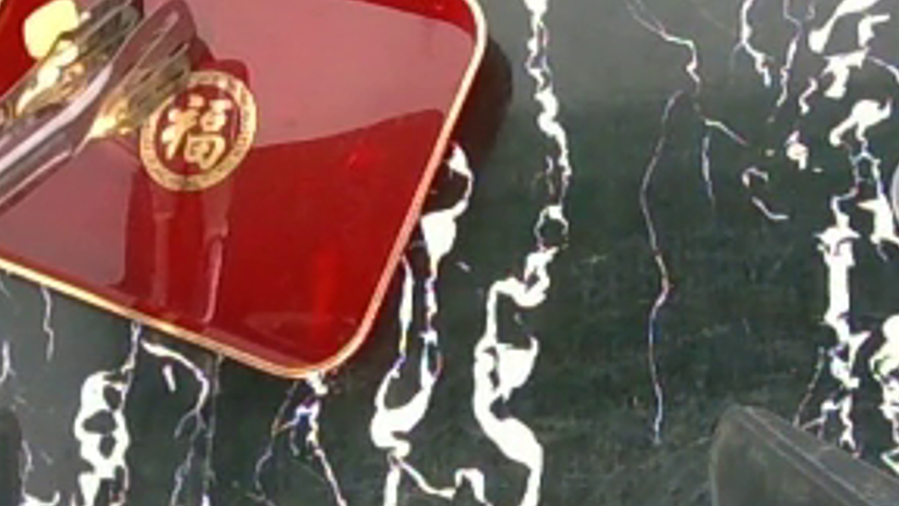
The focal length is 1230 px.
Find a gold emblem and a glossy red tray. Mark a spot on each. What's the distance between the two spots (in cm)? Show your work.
Gold emblem: pixel (198, 135), depth ≈ 52.3 cm
Glossy red tray: pixel (248, 223), depth ≈ 50.1 cm
Difference across the image ≈ 4.5 cm
Depth difference = 52.3 - 50.1 = 2.2 cm
Total distance = sqrt(difference across the image^2 + depth difference^2) = sqrt(4.5^2 + 2.2^2) = 5.0 cm
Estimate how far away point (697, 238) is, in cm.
43.6
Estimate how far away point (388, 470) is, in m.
0.45
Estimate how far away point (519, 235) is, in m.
0.46
